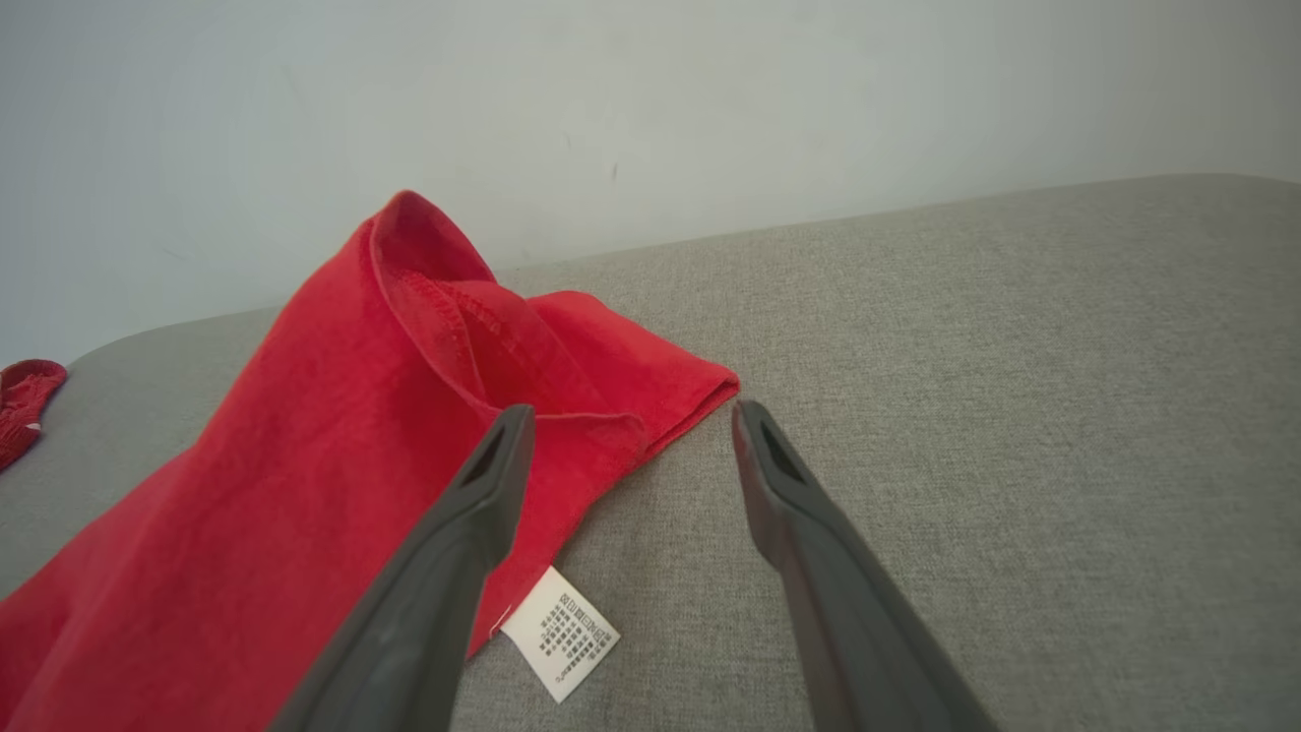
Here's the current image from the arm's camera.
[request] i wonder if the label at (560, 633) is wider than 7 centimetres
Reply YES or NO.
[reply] NO
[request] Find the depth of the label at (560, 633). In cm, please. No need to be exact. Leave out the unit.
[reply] 15
